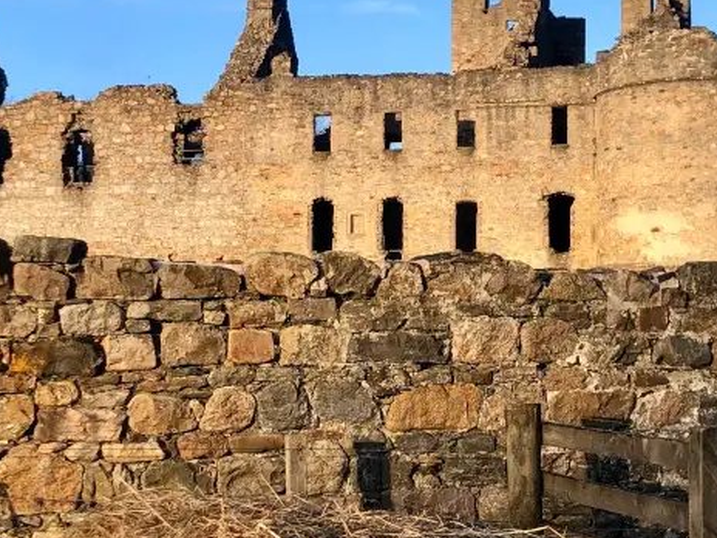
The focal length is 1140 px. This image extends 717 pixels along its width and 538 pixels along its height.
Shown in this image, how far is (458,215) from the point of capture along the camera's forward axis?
3337cm

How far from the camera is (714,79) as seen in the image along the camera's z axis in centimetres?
2966

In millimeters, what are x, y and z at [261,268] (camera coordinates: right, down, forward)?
(-585, -5, 6850)

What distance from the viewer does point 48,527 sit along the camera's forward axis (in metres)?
6.32

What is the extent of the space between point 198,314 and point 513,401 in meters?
2.06

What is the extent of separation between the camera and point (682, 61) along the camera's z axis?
29.8 meters

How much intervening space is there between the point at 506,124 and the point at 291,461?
27236mm

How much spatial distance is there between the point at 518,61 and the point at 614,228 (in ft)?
20.6

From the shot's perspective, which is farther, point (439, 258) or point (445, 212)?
point (445, 212)

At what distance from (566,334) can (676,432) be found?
38.8 inches

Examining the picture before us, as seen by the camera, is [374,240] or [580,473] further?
[374,240]

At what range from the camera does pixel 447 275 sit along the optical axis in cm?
723

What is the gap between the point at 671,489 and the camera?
758 cm

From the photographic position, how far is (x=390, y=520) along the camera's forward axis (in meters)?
4.31

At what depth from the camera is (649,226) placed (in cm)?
2996

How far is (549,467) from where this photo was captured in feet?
24.2

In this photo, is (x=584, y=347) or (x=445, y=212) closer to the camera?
(x=584, y=347)

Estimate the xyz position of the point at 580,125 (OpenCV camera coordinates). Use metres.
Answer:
(6.15, -3.99, 32.35)

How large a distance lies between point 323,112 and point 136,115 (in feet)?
18.0

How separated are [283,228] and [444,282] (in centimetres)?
2592

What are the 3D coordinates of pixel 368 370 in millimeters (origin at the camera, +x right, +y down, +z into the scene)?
(59, 621, 6996)
